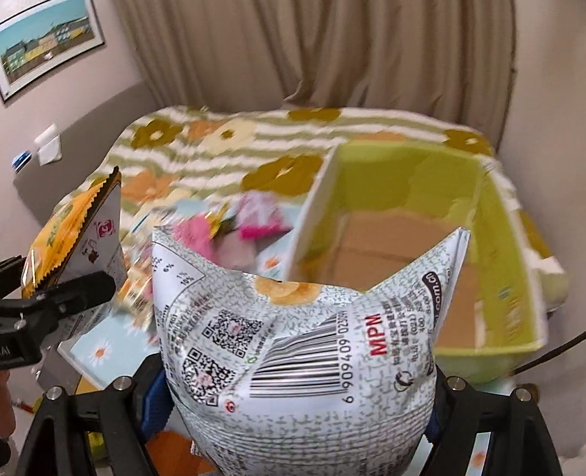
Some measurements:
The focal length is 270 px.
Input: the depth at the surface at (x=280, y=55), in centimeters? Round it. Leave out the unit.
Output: 122
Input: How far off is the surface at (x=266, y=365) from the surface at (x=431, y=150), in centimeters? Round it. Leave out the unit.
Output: 41
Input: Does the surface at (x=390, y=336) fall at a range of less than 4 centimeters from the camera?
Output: No
